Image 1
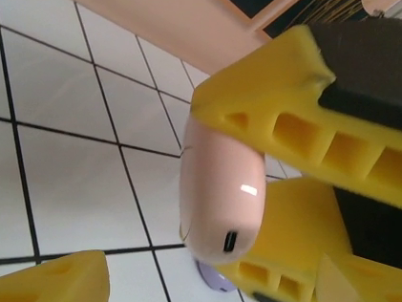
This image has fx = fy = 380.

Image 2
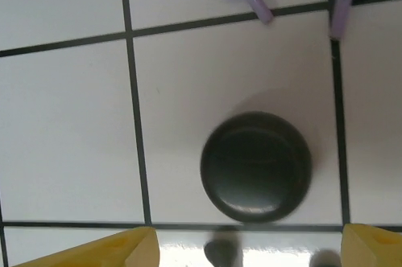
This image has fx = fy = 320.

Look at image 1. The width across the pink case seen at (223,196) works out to 2.3 cm.
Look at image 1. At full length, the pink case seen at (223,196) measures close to 3.5 cm.
